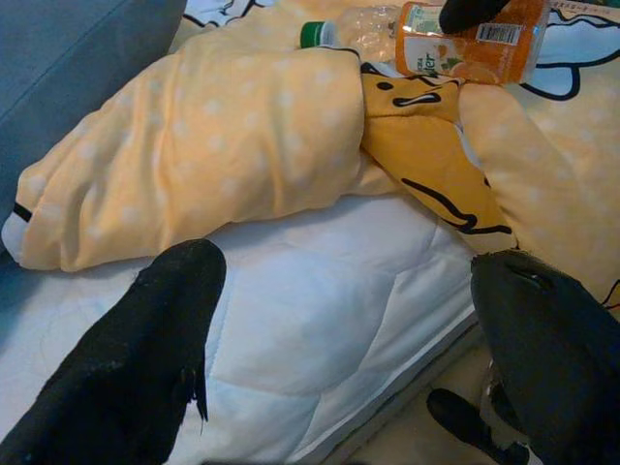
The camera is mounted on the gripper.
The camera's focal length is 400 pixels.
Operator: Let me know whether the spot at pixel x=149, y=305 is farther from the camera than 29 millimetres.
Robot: Yes.
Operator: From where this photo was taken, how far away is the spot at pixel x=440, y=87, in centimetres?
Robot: 26.4
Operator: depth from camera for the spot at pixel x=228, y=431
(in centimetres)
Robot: 26.4
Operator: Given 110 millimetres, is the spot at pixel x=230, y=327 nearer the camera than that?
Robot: No.
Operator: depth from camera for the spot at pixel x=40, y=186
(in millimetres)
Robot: 240
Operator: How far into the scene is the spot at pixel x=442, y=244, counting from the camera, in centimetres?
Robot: 30.7
